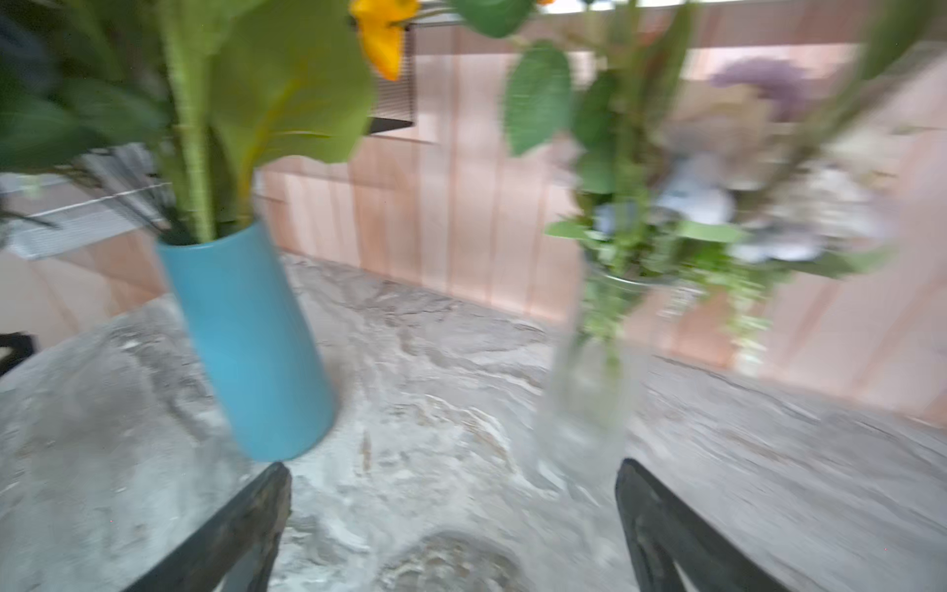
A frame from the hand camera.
Please estimate how far the teal vase lies ahead of the gripper tips along its pointing axis.
=> approximately 16.2 centimetres
In which lateral direction, left or right, does the teal vase sit relative to the gripper?
=> left
